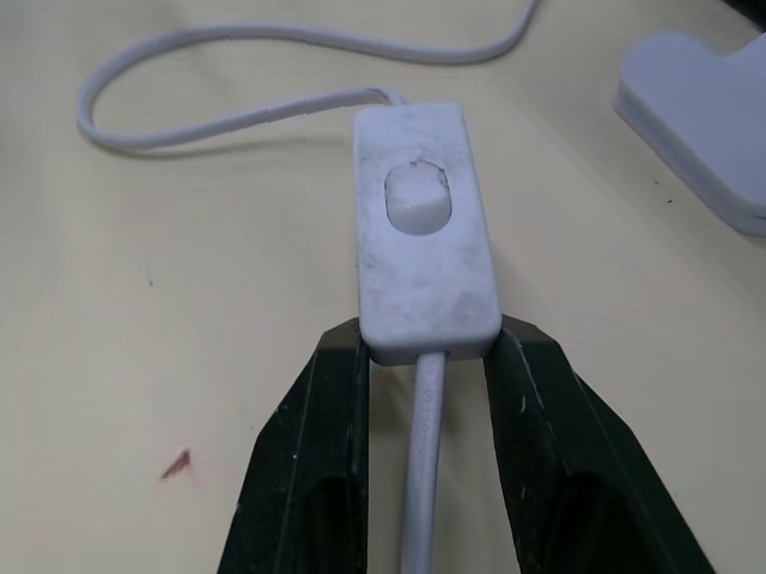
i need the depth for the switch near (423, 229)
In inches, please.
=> approx. 3.5 inches
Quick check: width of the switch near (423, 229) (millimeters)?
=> approx. 24 millimeters
